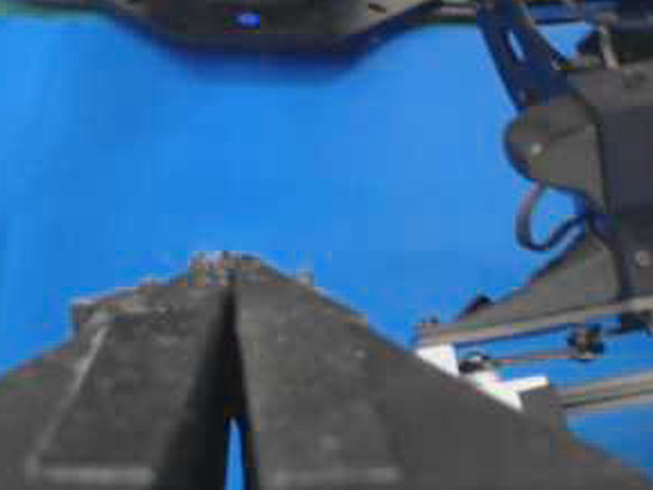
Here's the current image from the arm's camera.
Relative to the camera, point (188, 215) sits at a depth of 0.642 metres.
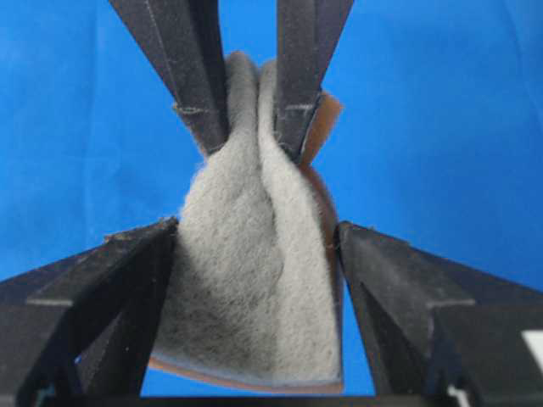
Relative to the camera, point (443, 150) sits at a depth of 0.352 metres.
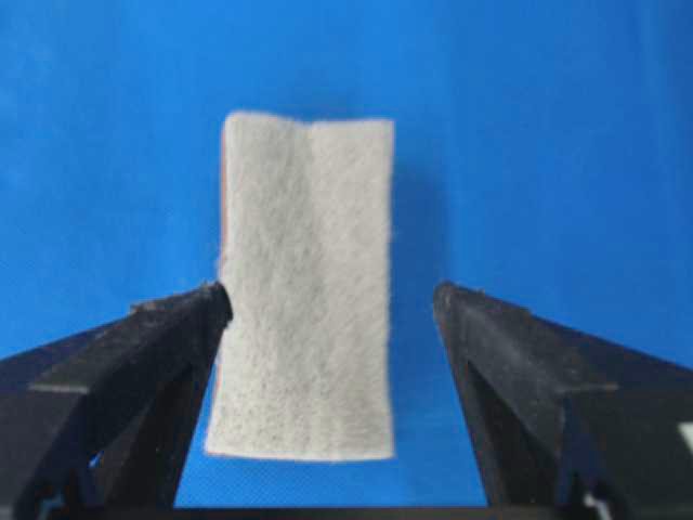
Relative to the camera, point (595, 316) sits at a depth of 0.255 metres.
